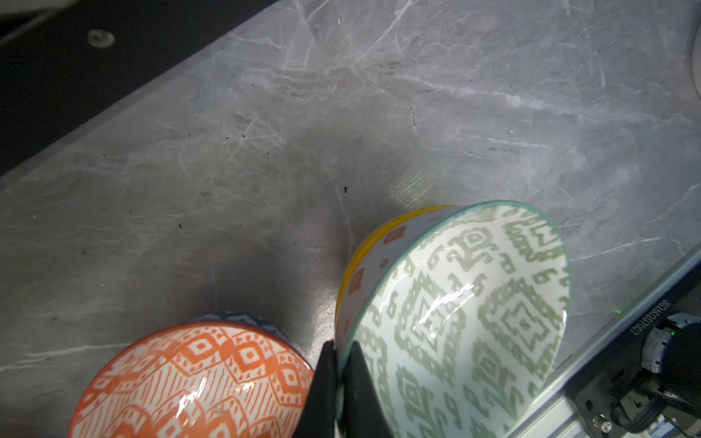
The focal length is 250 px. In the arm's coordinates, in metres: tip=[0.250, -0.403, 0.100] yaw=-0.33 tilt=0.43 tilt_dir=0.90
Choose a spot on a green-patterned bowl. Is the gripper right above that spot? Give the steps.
Green-patterned bowl: pixel (466, 322)
Going straight down, the gripper lands at: (322, 283)
Error right in the image ≈ 0.074 m
Error up in the image ≈ -0.006 m
Image right, in the arm's axes = (cos(yaw), sin(yaw)) = (cos(-0.33), sin(-0.33)) = (0.946, -0.324)
Image up, in the arm's axes = (-sin(yaw), cos(yaw)) = (0.324, 0.946)
Move = error right * image right + error up * image up = 0.074 * (0.946, -0.324) + (-0.006) * (0.324, 0.946) = (0.068, -0.030) m
New position = tip + move = (0.250, -0.403) + (0.068, -0.030) = (0.318, -0.433) m
Distance to move = sqrt(0.068^2 + (-0.030)^2) = 0.074 m
Lined up (within 0.02 m)? 0.074 >= 0.02, so no
